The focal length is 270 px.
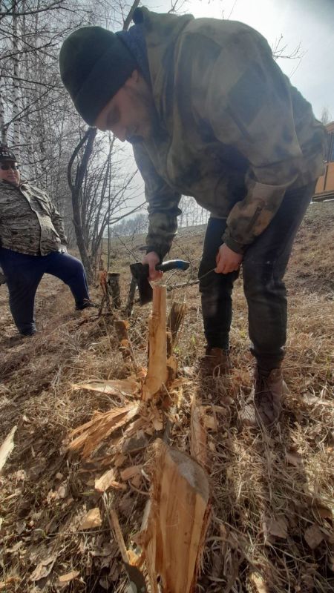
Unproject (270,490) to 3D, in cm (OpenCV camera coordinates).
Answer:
(43, 81, 115)

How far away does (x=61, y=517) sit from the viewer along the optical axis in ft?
4.02

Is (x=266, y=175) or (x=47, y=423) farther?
(x=47, y=423)

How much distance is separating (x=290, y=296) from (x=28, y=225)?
11.8ft

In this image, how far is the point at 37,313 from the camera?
505cm

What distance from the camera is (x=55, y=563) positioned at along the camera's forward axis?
1.06 meters

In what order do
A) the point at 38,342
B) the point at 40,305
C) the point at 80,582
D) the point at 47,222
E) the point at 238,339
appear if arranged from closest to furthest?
the point at 80,582
the point at 238,339
the point at 38,342
the point at 47,222
the point at 40,305

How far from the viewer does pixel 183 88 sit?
1.13 metres

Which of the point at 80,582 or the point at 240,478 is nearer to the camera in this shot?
the point at 80,582

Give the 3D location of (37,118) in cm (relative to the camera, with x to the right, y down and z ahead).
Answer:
(-466, -642, 986)

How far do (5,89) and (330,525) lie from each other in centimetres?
887

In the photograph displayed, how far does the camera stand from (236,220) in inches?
49.6

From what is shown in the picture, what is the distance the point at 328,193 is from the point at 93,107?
1200cm

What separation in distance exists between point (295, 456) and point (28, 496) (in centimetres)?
131

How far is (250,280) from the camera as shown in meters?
1.38

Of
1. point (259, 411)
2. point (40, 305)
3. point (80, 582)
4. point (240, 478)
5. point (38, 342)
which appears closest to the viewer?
point (80, 582)

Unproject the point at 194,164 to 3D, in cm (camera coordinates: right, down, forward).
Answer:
(13, -63, 132)

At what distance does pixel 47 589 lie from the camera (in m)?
1.00

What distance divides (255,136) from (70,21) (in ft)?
19.8

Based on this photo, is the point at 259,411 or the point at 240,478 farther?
the point at 259,411

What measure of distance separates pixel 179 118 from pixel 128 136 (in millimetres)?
359

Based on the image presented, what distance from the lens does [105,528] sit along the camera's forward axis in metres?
1.12

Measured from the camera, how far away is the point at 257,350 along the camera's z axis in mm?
1494
